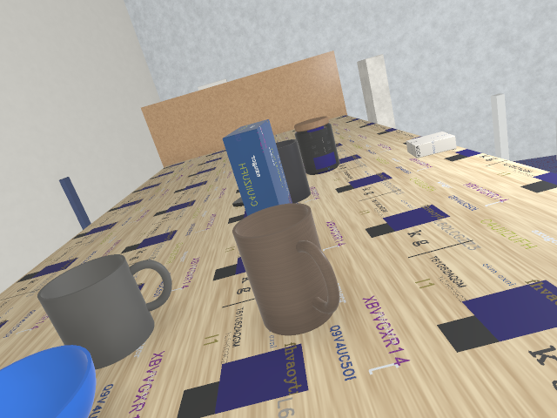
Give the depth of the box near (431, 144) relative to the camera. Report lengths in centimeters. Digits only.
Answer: 74.4
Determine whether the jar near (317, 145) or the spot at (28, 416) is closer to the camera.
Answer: spot at (28, 416)
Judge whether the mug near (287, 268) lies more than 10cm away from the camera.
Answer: Yes
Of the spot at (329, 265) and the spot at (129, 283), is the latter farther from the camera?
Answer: Yes
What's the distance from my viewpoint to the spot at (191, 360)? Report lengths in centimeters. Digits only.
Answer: 34.3
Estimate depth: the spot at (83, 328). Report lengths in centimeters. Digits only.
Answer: 35.5
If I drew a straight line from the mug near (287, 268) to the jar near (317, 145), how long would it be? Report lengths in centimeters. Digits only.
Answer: 55.5
